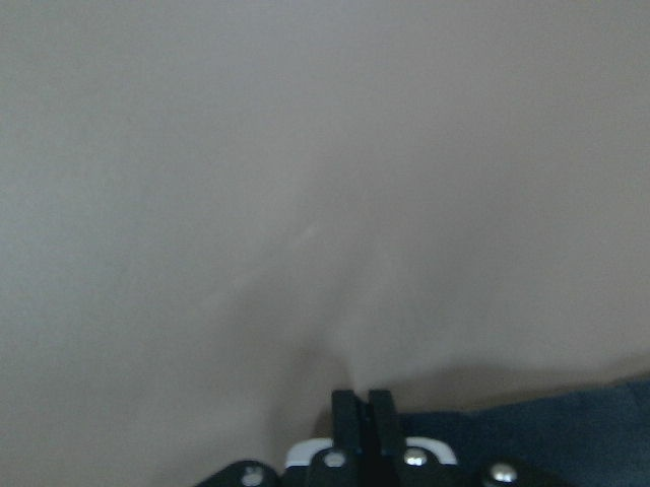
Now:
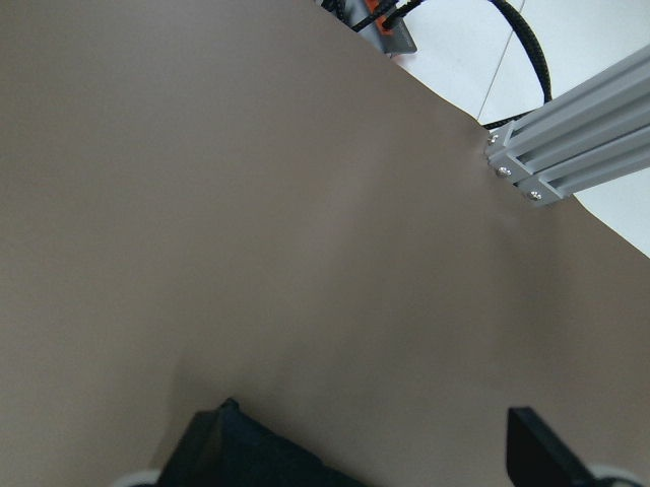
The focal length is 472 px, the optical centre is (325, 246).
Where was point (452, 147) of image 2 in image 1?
out of view
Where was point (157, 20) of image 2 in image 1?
out of view
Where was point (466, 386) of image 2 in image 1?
out of view
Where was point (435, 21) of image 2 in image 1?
out of view
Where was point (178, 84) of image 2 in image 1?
out of view
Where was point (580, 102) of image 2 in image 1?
out of view
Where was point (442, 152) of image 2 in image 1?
out of view
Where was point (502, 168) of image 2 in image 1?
out of view
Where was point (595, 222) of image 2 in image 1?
out of view
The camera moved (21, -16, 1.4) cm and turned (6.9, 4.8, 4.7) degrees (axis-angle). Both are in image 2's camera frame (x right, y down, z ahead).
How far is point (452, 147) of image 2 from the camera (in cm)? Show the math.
Match in image 1: out of view, so can't triangulate
Depth by eye ≈ 34.6 cm
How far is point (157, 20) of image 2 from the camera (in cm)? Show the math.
Match in image 1: out of view, so can't triangulate
Depth by eye ≈ 28.2 cm
